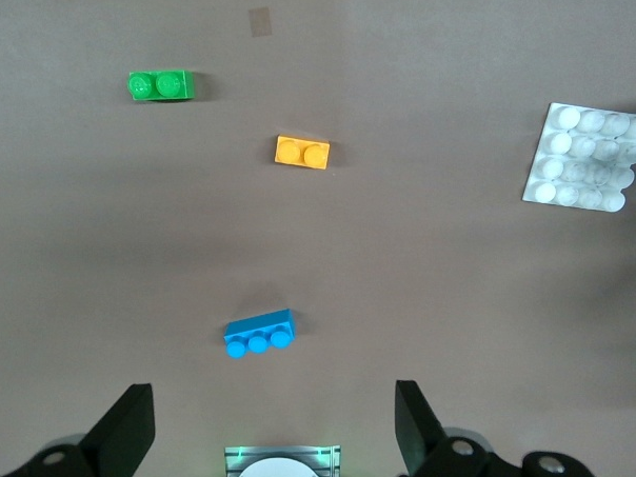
Lining my fingers up with the green two-stud brick seen at (171, 83) takes a sideways move of 13.5 centimeters to the left.
The separation between the fingertips and the yellow block seen at (293, 151) measures 35.3 centimeters.
Relative to the camera, the green two-stud brick seen at (171, 83) sits at a depth of 44.7 centimeters.
